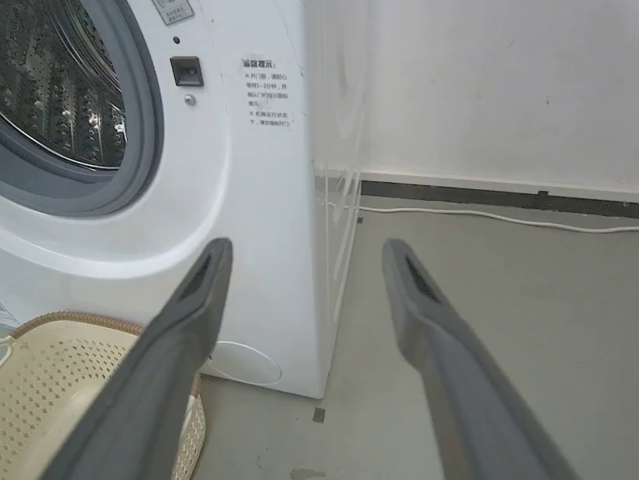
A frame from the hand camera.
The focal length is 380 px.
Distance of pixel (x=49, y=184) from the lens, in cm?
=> Roughly 44.0 centimetres
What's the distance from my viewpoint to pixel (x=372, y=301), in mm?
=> Roughly 728 millimetres
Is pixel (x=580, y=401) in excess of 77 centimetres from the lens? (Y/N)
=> N
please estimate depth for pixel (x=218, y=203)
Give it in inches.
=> Roughly 13.2 inches
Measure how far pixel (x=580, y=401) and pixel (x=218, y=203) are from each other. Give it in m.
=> Roughly 0.597 metres
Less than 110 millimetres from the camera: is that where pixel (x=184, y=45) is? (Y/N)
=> N
